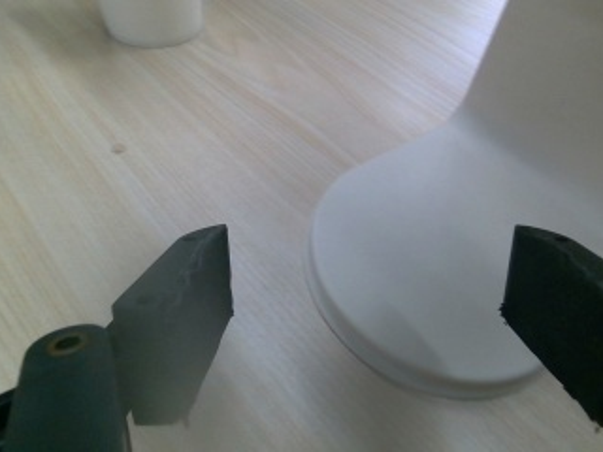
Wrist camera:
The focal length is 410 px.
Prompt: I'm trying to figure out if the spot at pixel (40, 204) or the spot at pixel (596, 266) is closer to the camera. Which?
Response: spot at pixel (596, 266)

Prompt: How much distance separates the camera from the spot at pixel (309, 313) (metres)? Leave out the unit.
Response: 0.143

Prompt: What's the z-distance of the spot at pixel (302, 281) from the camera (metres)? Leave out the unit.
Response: 0.151

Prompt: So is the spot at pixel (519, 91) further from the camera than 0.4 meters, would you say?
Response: Nope.

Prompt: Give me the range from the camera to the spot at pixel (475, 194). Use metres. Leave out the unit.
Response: 0.168

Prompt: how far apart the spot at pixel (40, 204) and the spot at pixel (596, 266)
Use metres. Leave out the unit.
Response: 0.183

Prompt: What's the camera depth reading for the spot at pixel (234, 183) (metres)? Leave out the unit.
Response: 0.180

